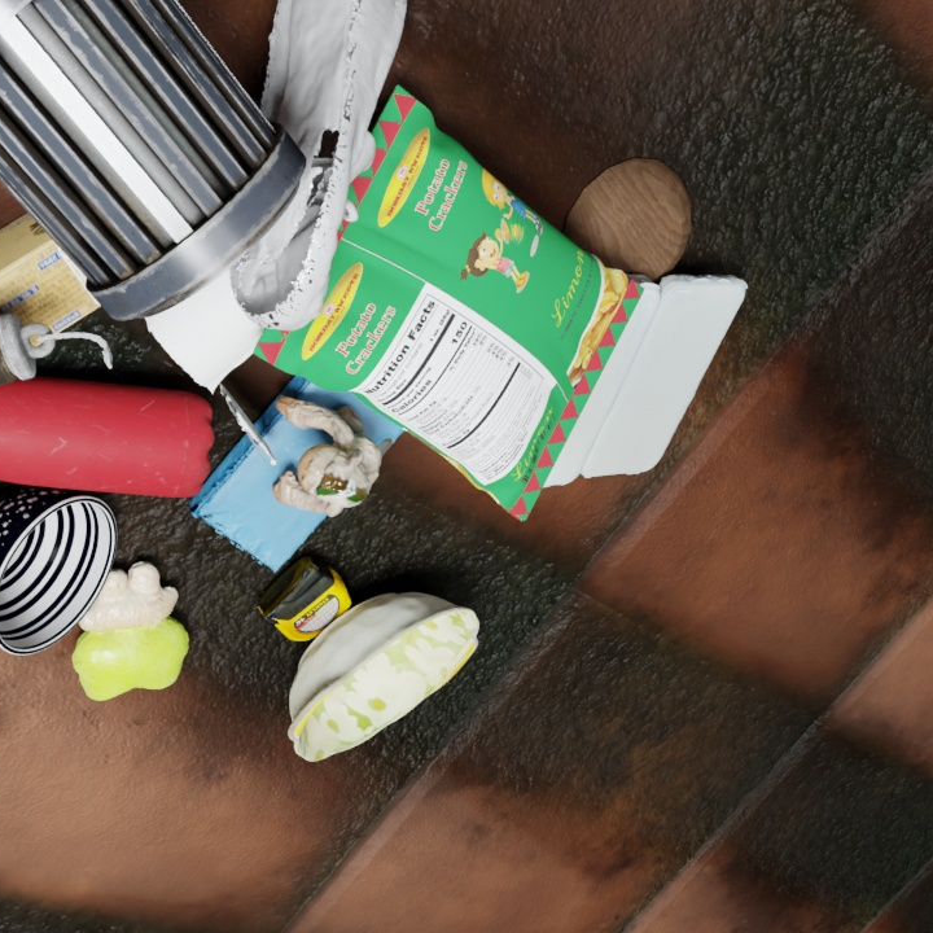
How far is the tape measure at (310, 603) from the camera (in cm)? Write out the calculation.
Edges: (274, 626), (336, 571)
Real size ≈ 6.9 cm
Size in the image = √((336 - 274)² + (626 - 571)²) = 83 px
Focal length ≈ 1190 px
Depth = focal length · real size / size in the image = 1190 · 6.9 / 83 = 98.9 cm
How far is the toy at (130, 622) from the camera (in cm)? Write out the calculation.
Edges: (134, 562), (133, 690)
Real size ≈ 9.8 cm
Size in the image = √((134 - 133)² + (690 - 562)²) = 128 px
Depth = focal length · real size / size in the image = 1190 · 9.8 / 128 = 91.1 cm
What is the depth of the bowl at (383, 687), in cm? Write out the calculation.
Edges: (288, 736), (473, 609)
Real size ≈ 18.8 cm
Size in the image = √((473 - 288)² + (736 - 609)²) = 224 px
Depth = focal length · real size / size in the image = 1190 · 18.8 / 224 = 99.9 cm
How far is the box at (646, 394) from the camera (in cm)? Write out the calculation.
Edges: (743, 281), (546, 486)
Real size ≈ 23.4 cm
Size in the image = √((743 - 546)² + (486 - 281)²) = 284 px
Depth = focal length · real size / size in the image = 1190 · 23.4 / 284 = 98.0 cm
